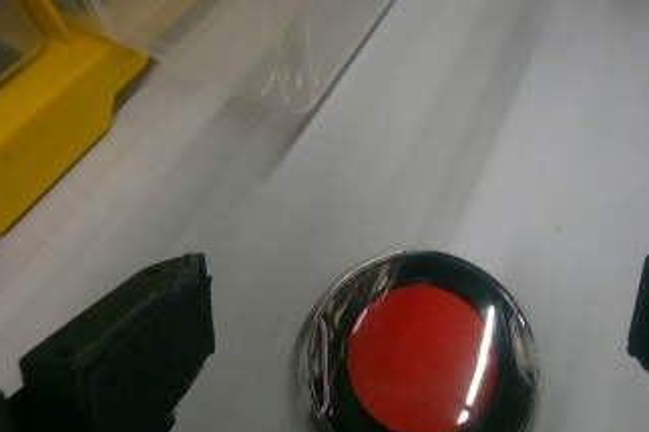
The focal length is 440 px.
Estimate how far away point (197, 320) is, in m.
0.08
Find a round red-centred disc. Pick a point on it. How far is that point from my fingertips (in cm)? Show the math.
Where the fingertips would meet: pixel (421, 266), depth: about 11.2 cm
Round red-centred disc: pixel (420, 356), depth: about 11.8 cm
Ahead = object depth - fingertip depth = 11.8 - 11.2 = 0.6 cm
Right of the fingertips: about 0.0 cm
Down from the fingertips: about 2.5 cm
Distance = sqrt(ahead^2 + right^2 + down^2) = sqrt(0.6^2 + 0.0^2 + 2.5^2) = 2.6 cm
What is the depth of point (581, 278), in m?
0.14
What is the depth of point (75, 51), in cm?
13.5
